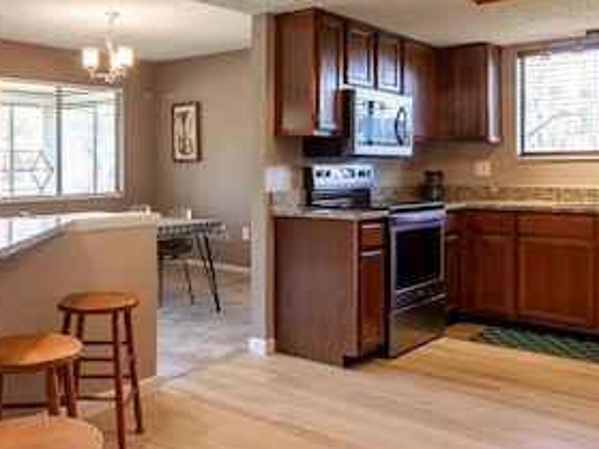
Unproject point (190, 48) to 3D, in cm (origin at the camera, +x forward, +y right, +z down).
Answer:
(653, -117, -187)

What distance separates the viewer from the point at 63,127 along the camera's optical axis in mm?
6650

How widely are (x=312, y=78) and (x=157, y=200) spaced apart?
13.6ft

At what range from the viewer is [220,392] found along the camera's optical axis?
3362mm

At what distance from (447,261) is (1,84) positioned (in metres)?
4.45

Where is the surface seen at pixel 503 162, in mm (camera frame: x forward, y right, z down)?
(5306, 1642, -522)

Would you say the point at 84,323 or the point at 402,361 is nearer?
the point at 84,323

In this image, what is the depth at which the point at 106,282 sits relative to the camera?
10.0 ft

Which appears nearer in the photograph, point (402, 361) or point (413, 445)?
point (413, 445)

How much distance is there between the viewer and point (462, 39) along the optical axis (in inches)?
193

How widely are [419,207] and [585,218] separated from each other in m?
1.08

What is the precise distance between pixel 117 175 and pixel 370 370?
4.42m

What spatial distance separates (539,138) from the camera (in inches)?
203

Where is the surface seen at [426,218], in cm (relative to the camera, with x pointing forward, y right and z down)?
(430, 83, -5)

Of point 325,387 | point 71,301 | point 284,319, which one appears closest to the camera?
point 71,301

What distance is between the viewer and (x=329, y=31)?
3.97 meters

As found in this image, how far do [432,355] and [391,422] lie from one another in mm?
1153

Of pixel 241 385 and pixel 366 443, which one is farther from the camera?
pixel 241 385

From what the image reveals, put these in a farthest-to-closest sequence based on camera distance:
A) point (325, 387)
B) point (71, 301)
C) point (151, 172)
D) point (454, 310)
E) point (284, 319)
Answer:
point (151, 172) > point (454, 310) > point (284, 319) > point (325, 387) > point (71, 301)

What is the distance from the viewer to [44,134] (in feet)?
21.3

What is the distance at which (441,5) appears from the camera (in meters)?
3.82

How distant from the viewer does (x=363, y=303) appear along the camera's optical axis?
3813 millimetres

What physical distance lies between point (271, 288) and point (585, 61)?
2970 mm
